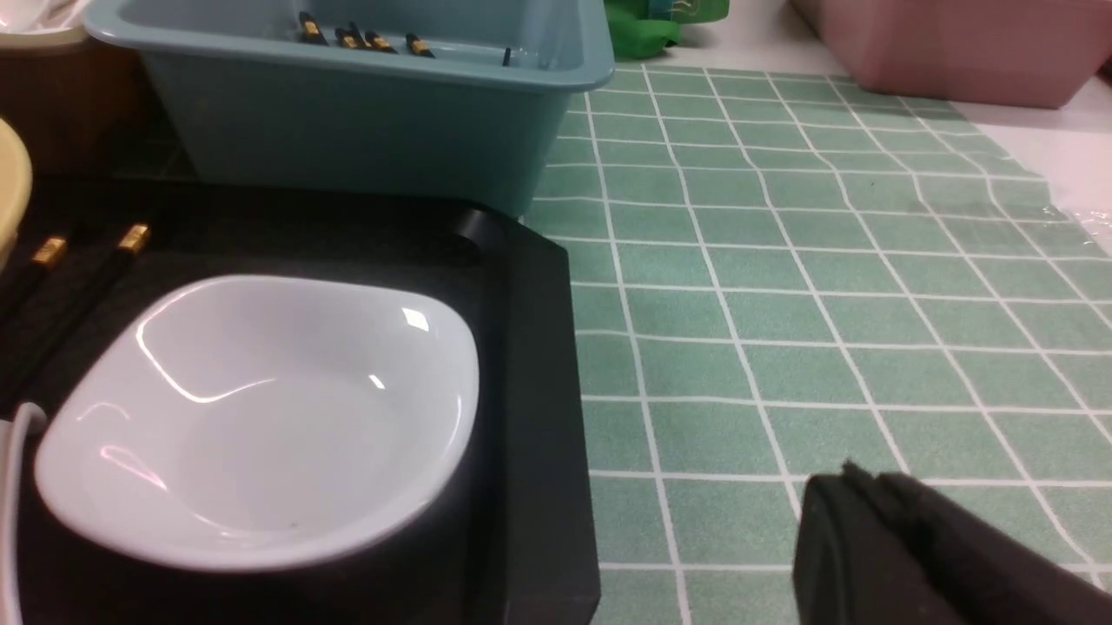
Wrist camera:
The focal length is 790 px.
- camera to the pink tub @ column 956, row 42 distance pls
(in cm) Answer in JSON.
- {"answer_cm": 59.8}
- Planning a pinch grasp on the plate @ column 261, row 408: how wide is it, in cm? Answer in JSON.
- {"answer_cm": 13.0}
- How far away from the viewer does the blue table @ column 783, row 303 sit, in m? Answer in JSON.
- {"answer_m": 0.391}
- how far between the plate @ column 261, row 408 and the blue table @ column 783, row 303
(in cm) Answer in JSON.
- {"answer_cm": 24.4}
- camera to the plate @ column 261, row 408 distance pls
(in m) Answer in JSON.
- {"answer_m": 0.294}
